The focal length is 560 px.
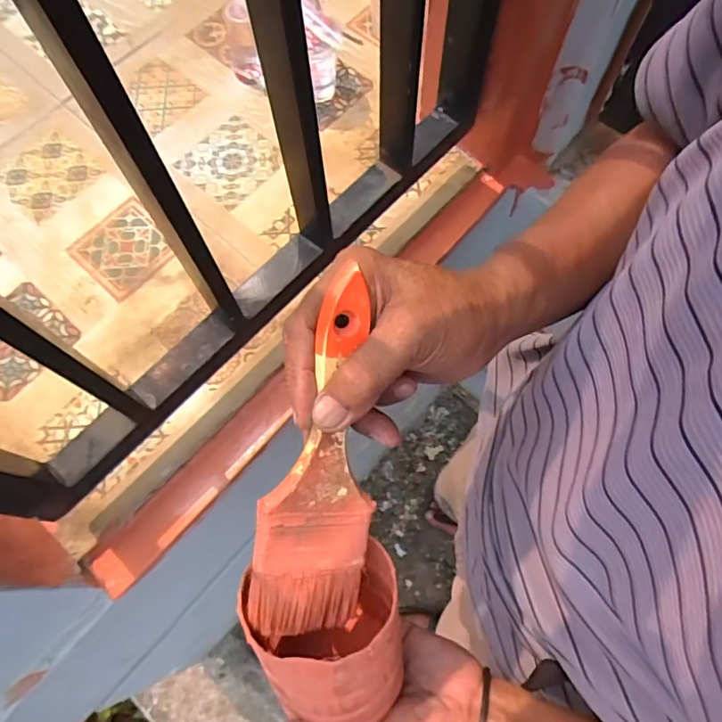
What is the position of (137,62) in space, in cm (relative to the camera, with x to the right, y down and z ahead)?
(-31.9, -42.6, 80.1)

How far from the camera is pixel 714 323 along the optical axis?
219 mm

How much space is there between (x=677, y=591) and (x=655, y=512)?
0.033 m

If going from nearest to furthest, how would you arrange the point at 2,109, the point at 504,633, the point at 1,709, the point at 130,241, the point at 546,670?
the point at 546,670
the point at 504,633
the point at 1,709
the point at 130,241
the point at 2,109

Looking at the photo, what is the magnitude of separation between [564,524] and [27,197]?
0.742m

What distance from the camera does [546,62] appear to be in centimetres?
58.3

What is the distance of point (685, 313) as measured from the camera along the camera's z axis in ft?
0.769

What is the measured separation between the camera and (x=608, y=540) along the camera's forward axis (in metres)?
0.279

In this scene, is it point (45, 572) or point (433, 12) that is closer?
point (45, 572)

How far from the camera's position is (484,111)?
0.623m

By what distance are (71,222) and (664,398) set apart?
2.309 feet

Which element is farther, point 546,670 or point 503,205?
point 503,205

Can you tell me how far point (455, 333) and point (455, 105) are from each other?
0.418 meters

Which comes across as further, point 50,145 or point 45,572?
point 50,145

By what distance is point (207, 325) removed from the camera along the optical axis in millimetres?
544

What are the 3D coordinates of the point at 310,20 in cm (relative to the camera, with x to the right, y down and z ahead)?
(-6.1, -41.2, 68.0)

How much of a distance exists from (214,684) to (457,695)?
1112 mm

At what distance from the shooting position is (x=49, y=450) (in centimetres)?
60.1

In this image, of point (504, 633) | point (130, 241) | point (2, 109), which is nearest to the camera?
point (504, 633)

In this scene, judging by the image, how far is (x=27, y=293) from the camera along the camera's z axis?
66.8cm

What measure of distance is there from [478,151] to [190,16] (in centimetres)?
49.8

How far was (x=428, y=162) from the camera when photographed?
24.35 inches

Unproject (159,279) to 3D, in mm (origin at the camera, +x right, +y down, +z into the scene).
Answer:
(-240, -97, 666)
